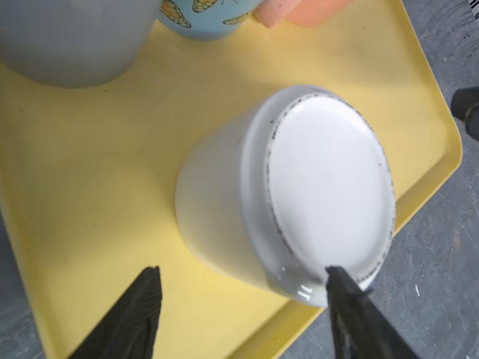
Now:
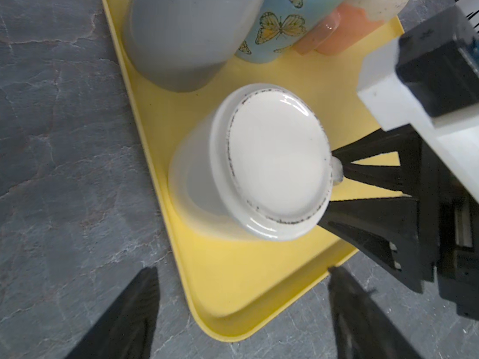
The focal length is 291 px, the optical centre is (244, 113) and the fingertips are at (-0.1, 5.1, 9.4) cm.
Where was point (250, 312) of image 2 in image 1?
out of view
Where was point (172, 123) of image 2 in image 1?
[66, 139]
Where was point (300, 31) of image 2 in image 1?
out of view
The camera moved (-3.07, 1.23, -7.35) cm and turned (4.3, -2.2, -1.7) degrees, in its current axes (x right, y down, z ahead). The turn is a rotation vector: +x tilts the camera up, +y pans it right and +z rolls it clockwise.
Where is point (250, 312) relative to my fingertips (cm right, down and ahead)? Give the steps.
Same point in image 1: out of view, so can't triangulate
Estimated depth ≈ 20.1 cm
Right of the camera ≈ 0.5 cm
Down from the camera ≈ 12.9 cm
From the fingertips = (right, down, depth) − fingertips = (0.5, 12.9, 20.1) − (-0.1, 5.1, 9.4) = (0.6, 7.8, 10.7) cm
Is that point where the fingertips would close? no
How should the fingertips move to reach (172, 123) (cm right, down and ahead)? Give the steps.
Same point in image 1: (66, 139)
Lens distortion: small
Without the rotation = (66, 139) rotated by (-4.3, 2.2, 1.7) degrees = (79, 155)
Shift in x = 79 − 172 = -93 px
Pixels from centre = 79 − 244 = -165 px
Depth = (focal length × move right − pixels from centre × move ahead) ÷ shift = (291 × (-3.07) − (-165) × (-7.35)) ÷ (-93) = (-893.37 − 1212.75) ÷ (-93) = -2106.12 ÷ (-93) = 22.6 cm
Right of the camera = (x − centre x) × depth ÷ focal length = (172 − 244) × 22.6 ÷ 291 = -5.6 cm
Down from the camera = (y − centre y) × depth ÷ focal length = (123 − 113) × 22.6 ÷ 291 = 0.8 cm
From the fingertips = (right, down, depth) − fingertips = (-5.6, 0.8, 22.6) − (-0.1, 5.1, 9.4) = (-5.5, -4.3, 13.2) cm
Is that point where the fingertips would close? no
